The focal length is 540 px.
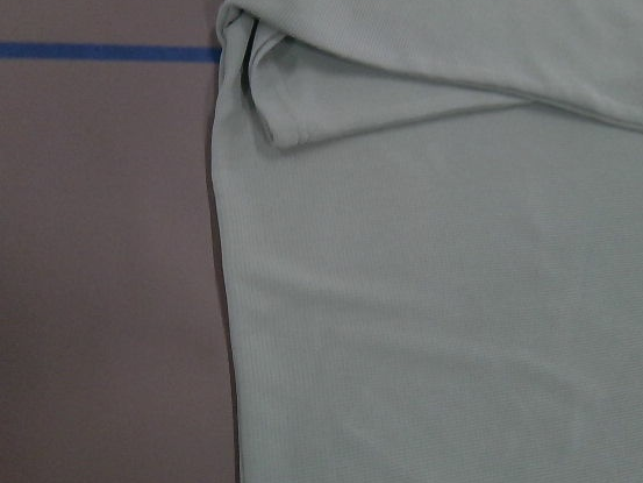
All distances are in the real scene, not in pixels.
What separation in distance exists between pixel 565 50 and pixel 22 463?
0.40 metres

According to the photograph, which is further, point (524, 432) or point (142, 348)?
point (524, 432)

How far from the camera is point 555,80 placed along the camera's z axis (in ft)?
1.17

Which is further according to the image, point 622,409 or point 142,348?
point 622,409

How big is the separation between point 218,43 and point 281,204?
104mm

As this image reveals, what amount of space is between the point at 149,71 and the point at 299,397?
202mm

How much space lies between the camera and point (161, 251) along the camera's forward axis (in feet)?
0.96

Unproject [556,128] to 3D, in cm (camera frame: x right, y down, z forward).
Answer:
(15.4, -7.4, 35.4)

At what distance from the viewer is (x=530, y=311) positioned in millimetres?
324

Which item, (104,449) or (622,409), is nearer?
(104,449)

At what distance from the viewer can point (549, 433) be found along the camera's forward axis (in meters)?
0.31

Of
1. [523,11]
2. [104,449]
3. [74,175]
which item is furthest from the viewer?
[523,11]

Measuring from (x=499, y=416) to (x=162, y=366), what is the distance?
19.1 centimetres

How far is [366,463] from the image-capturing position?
289mm

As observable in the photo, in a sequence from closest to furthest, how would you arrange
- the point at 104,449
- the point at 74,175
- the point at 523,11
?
the point at 104,449 → the point at 74,175 → the point at 523,11

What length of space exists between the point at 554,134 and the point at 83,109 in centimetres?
28.7

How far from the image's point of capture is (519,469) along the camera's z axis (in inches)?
11.95

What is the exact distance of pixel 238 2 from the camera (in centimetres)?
31.0

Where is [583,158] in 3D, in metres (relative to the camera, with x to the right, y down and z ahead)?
(0.172, -0.054, 0.353)

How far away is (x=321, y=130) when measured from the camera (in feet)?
1.03

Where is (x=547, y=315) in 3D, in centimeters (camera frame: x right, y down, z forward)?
(13.8, 4.5, 32.6)

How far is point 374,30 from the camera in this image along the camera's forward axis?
340 mm

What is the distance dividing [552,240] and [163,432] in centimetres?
25.4
